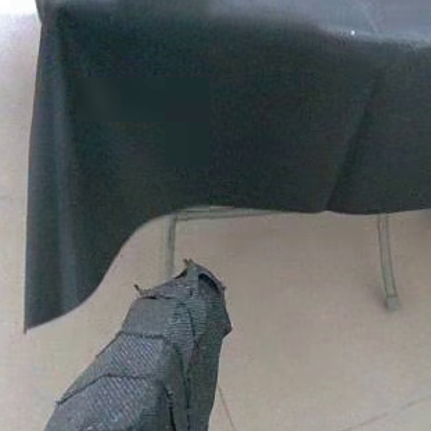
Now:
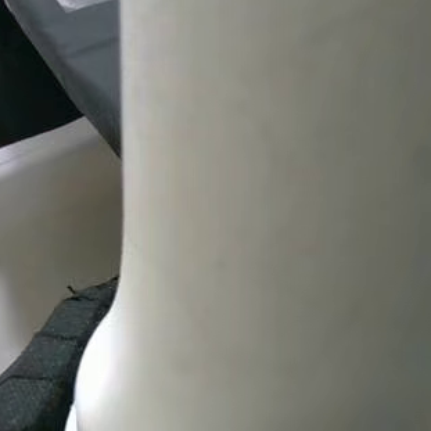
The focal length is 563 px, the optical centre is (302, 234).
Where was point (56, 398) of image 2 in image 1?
on the gripper
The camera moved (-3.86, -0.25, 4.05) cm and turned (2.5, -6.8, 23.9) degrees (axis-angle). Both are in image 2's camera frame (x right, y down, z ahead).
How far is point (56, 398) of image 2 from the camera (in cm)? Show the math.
In image 1: it moves with the camera, so can't triangulate
Estimated depth ≈ 6.7 cm
